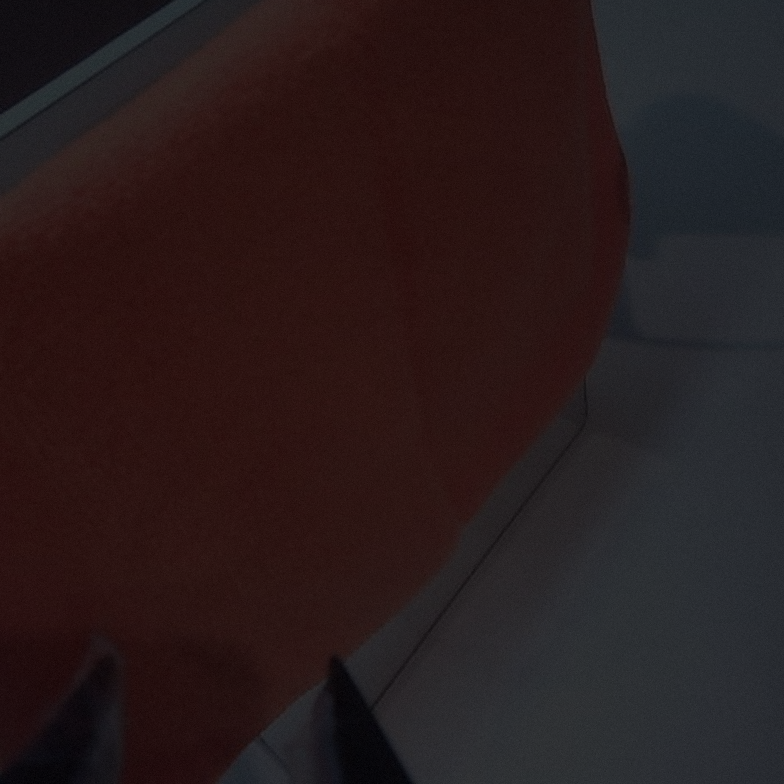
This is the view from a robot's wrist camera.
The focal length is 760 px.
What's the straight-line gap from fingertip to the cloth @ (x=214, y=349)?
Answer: 6.9 cm
